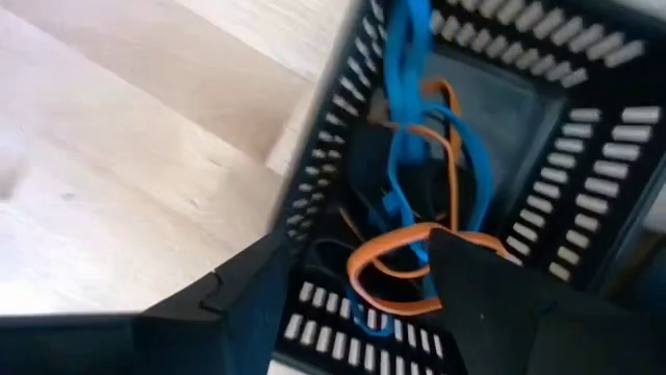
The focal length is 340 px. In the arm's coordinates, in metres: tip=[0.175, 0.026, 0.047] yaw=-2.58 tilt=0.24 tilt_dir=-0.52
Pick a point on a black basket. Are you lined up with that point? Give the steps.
Black basket: pixel (583, 94)
Going straight down, the gripper lands at: (366, 216)
Error right in the image ≈ 0.090 m
Error up in the image ≈ 0.052 m
Image right, in the arm's axes = (cos(yaw), sin(yaw)) = (cos(-2.58), sin(-2.58)) = (-0.846, -0.533)
Image up, in the arm's axes = (-sin(yaw), cos(yaw)) = (0.533, -0.846)
Move = error right * image right + error up * image up = 0.090 * (-0.846, -0.533) + 0.052 * (0.533, -0.846) = (-0.048, -0.092) m
Target = tip + move = (0.175, 0.026) + (-0.048, -0.092) = (0.127, -0.066) m
Length of the move = sqrt((-0.048)^2 + (-0.092)^2) = 0.104 m
Lined up (within 0.02 m)? 0.104 >= 0.02, so no
